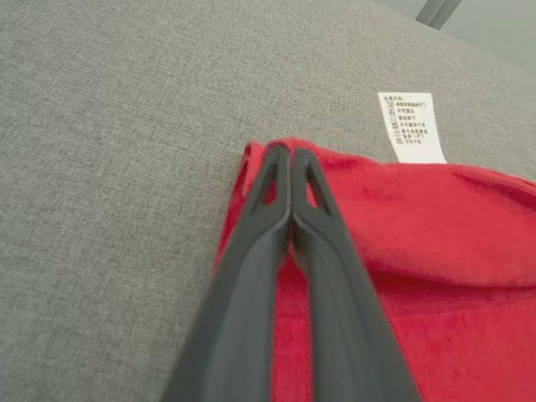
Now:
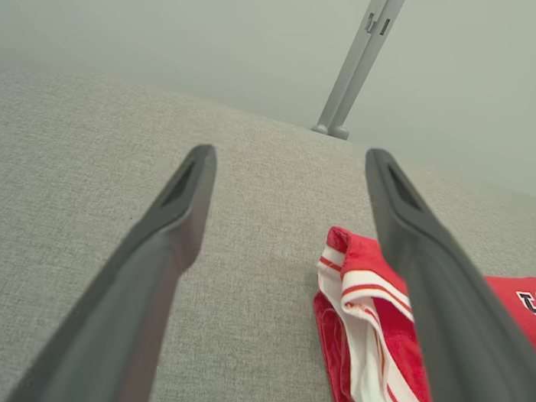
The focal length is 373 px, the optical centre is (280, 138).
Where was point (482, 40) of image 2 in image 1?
out of view
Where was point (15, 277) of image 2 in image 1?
[122, 154]
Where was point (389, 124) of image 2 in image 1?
[497, 34]
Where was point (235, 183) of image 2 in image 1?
[366, 72]
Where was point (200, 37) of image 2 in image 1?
out of view
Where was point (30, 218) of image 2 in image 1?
[133, 82]
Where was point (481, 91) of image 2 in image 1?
out of view
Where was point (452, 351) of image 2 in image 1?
on the gripper
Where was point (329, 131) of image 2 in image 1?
hidden
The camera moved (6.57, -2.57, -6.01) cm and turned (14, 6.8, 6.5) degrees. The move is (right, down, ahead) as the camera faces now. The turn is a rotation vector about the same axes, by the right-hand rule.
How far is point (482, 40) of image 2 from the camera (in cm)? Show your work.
In image 1: out of view, so can't triangulate
Depth by eye: about 77.5 cm
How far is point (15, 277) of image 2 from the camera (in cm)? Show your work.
In image 1: (122, 154)
Lens distortion: too large to triangulate
Depth by eye: about 19.9 cm
